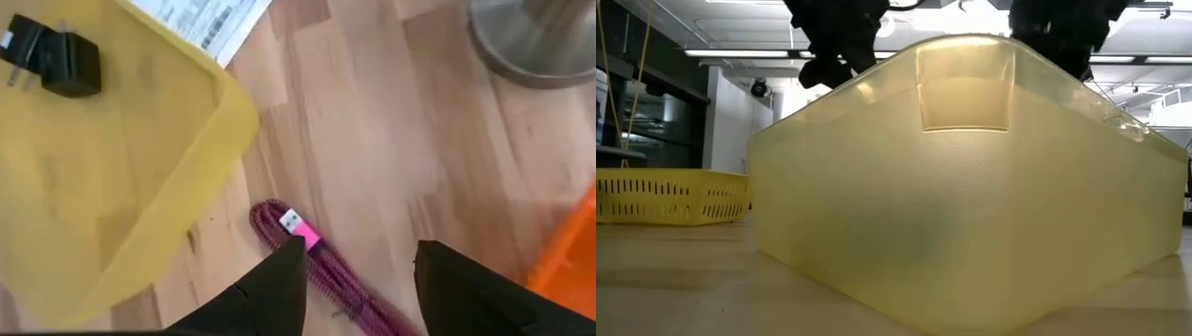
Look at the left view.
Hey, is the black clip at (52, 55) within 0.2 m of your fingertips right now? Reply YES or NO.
NO
